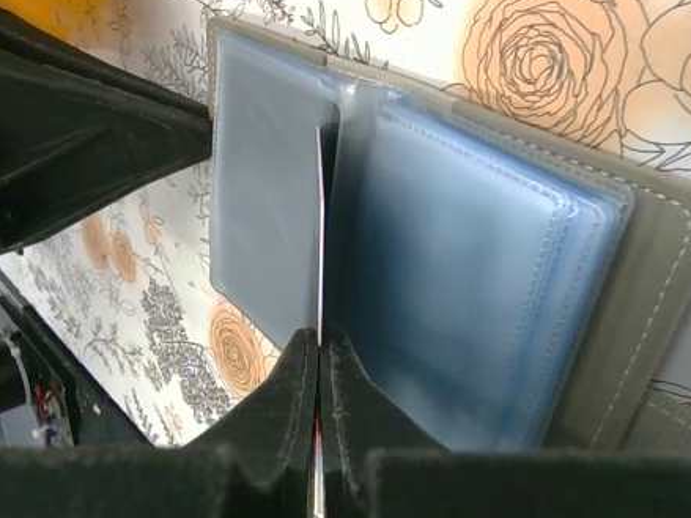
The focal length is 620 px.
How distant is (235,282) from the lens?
0.206 meters

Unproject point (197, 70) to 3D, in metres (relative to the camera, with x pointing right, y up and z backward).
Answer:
(-0.054, 0.069, -0.224)

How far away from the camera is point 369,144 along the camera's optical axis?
0.147m

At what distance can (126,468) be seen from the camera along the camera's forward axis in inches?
1.29

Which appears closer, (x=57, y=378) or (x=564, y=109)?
(x=564, y=109)

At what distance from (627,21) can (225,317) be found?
0.610ft

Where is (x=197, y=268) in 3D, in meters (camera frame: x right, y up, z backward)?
(-0.063, -0.004, -0.261)

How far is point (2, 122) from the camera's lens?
0.603 feet

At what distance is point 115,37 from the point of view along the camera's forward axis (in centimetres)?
26.7

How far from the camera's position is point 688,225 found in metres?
0.112

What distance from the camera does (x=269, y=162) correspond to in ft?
0.583

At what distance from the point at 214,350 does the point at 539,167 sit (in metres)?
0.187

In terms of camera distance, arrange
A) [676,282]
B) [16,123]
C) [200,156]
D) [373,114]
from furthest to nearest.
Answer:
[200,156] → [16,123] → [373,114] → [676,282]

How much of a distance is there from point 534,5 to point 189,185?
0.163 meters

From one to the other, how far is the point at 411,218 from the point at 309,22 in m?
0.071

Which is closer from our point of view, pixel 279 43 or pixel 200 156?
pixel 279 43

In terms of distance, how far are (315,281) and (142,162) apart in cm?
8.1

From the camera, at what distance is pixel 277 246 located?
182mm

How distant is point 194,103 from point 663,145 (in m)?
0.157

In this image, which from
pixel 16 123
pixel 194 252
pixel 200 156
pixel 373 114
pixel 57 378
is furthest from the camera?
pixel 57 378

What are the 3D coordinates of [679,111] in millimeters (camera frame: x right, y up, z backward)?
(58, 26, -109)

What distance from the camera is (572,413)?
5.26 inches

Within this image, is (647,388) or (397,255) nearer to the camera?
(647,388)
